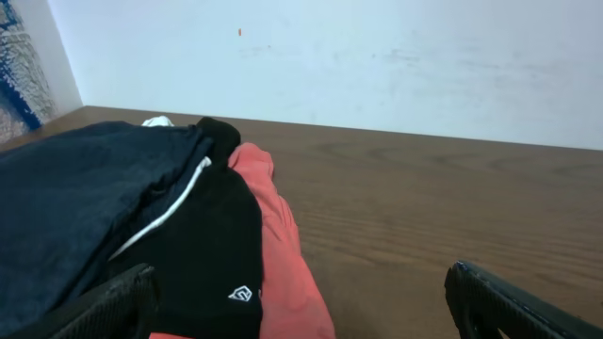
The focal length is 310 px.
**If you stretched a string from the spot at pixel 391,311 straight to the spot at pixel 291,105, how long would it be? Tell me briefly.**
Just about 43.2 centimeters.

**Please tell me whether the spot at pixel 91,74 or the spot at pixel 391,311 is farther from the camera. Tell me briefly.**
the spot at pixel 91,74

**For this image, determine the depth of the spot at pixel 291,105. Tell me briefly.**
The camera is 60.7 centimeters from the spot at pixel 291,105.

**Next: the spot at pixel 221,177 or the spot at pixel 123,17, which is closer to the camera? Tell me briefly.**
The closer one is the spot at pixel 221,177.

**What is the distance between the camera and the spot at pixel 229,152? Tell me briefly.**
It's 47.2 centimeters away.

